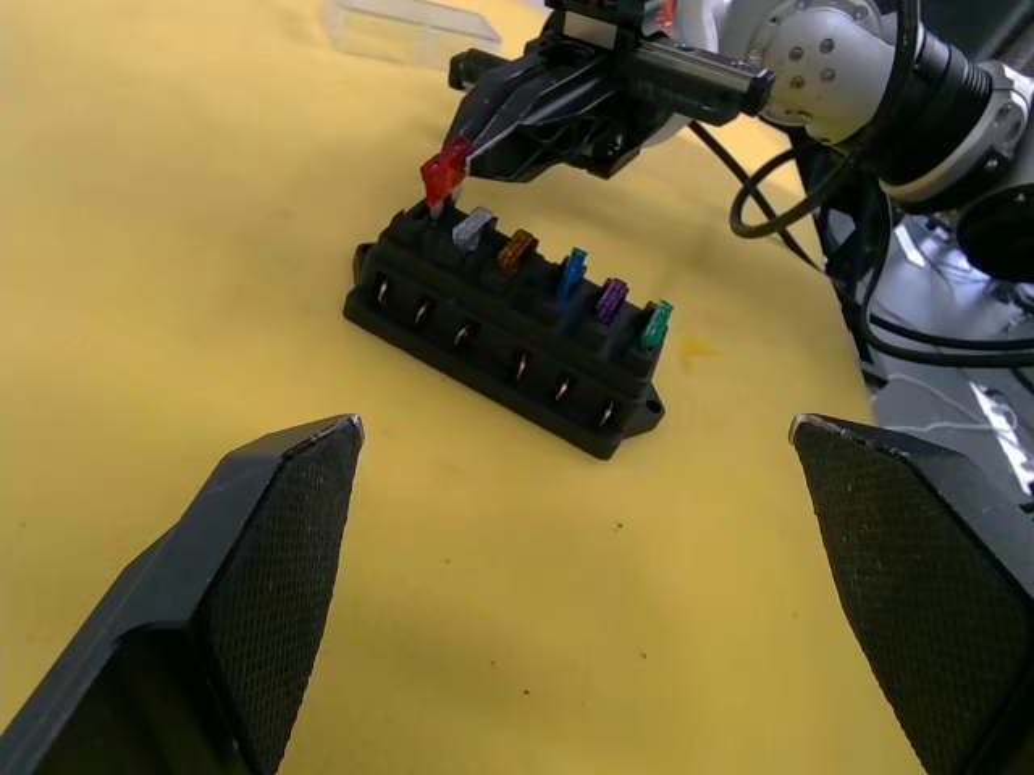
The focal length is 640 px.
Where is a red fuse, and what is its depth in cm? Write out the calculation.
Pixel: (440, 171)
Edge pixels: (425, 194), (469, 140)
Span in the image = sqrt((469 - 425)**2 + (194 - 140)**2) = 70 px
Physical span ~ 2.1 cm
Distance from the camera = focal length * physical span / span in the image = 640 * 2.1 / 70 = 19.2 cm
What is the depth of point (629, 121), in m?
0.23
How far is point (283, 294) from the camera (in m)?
0.20
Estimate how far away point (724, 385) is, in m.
0.25
